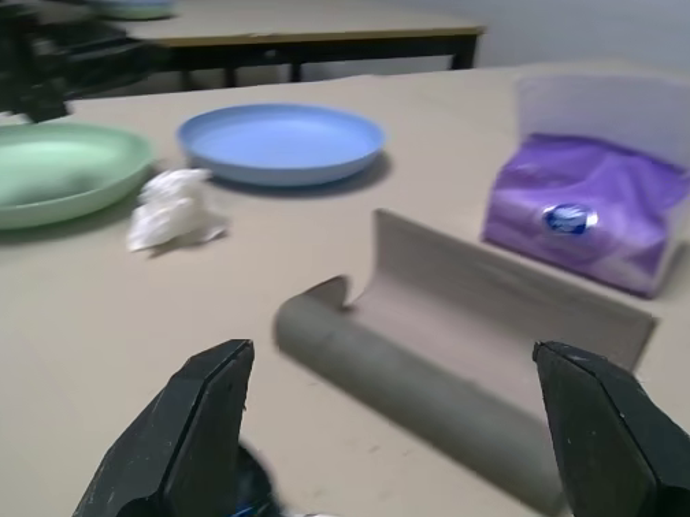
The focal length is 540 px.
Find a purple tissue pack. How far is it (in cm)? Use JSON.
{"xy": [593, 197], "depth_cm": 33.1}
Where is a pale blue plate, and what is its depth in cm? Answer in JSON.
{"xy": [273, 145], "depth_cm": 51.0}
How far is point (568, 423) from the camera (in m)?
0.105
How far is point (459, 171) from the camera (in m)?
0.499
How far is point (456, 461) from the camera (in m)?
0.218
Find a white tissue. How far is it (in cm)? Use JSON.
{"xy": [178, 211], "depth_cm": 34.3}
